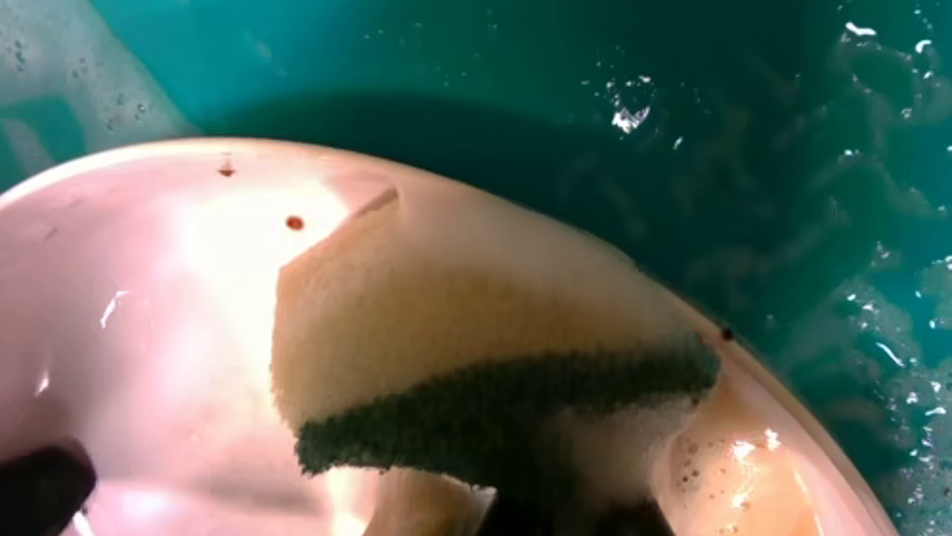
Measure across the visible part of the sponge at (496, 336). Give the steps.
True size ≈ 3.4 cm
Edges: (475, 484), (515, 208)
Size in the image = √((515 - 475)² + (484 - 208)²) = 279 px
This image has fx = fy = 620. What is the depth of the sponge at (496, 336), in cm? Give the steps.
Distance from the camera = focal length · true size / size in the image = 620 · 3.4 / 279 = 7.6 cm
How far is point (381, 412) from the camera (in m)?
0.072
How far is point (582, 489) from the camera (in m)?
0.073
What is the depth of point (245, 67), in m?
0.092
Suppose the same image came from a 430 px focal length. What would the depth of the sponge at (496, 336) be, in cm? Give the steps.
Distance from the camera = focal length · true size / size in the image = 430 · 3.4 / 279 = 5.2 cm
